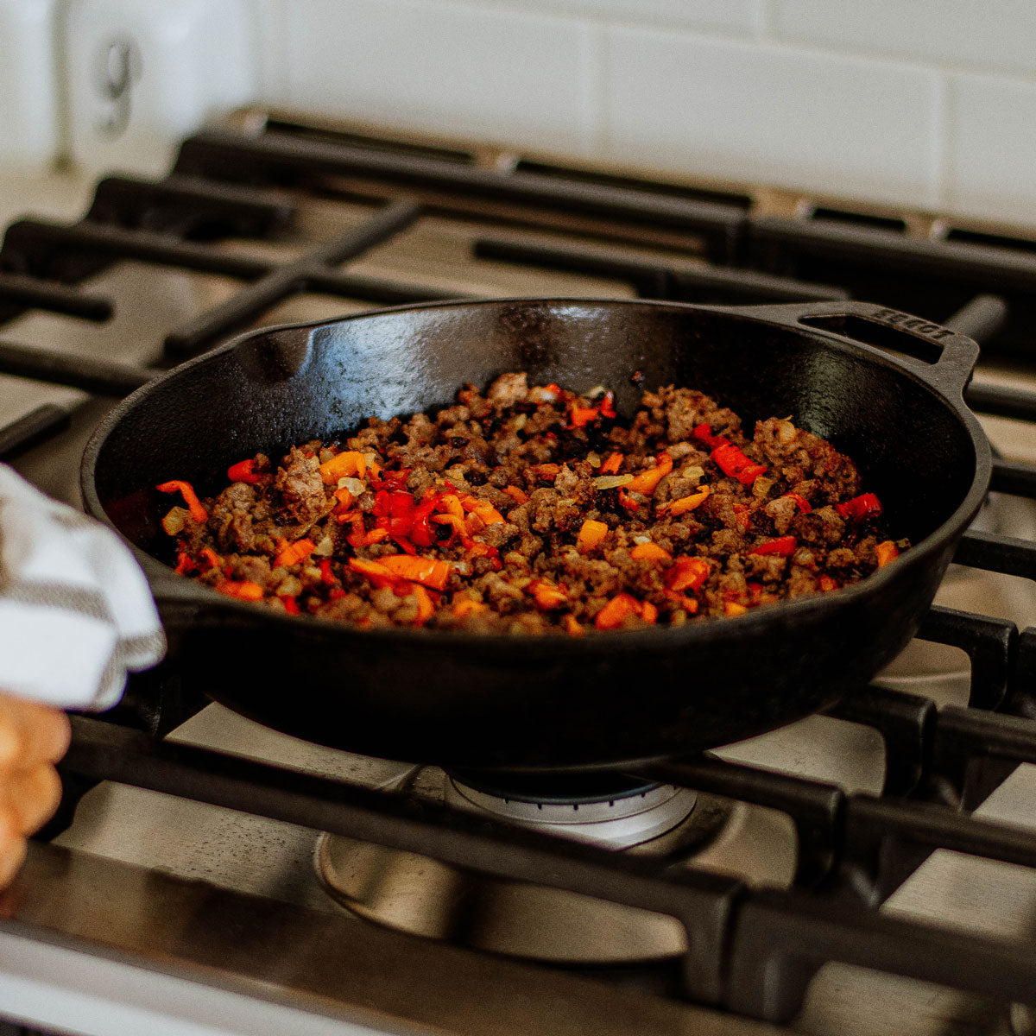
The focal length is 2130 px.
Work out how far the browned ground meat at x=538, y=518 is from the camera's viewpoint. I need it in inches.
I'd estimate 26.8in.
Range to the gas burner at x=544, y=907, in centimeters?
I'd say 57.9cm.
